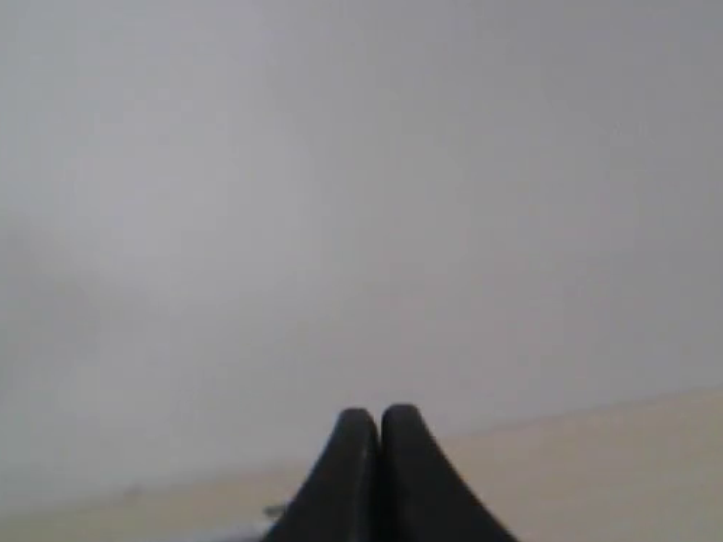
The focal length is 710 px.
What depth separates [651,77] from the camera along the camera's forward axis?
20.81 inches

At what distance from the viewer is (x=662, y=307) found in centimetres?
59.9

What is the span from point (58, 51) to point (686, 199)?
0.477 m

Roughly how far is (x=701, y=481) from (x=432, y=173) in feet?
1.018

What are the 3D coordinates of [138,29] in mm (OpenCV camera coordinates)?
(-150, -163, 486)

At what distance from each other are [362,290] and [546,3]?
25.1 centimetres

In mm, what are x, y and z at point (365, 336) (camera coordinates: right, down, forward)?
(4, 54, 585)

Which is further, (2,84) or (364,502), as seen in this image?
(2,84)

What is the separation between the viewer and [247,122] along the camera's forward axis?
51.4 centimetres

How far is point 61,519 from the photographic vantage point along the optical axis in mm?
604

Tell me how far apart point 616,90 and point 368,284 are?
0.779 ft

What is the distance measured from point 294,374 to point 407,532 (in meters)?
0.518

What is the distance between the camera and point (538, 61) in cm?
51.7

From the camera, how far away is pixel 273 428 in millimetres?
609

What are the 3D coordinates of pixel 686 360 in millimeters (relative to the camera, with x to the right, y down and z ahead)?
(283, 78, 621)

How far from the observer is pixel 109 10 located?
481 mm

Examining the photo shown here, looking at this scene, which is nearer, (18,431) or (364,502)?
(364,502)

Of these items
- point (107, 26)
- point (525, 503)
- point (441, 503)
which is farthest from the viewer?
point (525, 503)

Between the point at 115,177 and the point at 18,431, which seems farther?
the point at 18,431

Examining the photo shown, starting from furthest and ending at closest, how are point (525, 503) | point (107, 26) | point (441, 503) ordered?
1. point (525, 503)
2. point (107, 26)
3. point (441, 503)

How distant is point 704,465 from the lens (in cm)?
55.7

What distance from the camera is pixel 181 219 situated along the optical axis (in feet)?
1.759

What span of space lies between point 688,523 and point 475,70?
356 millimetres
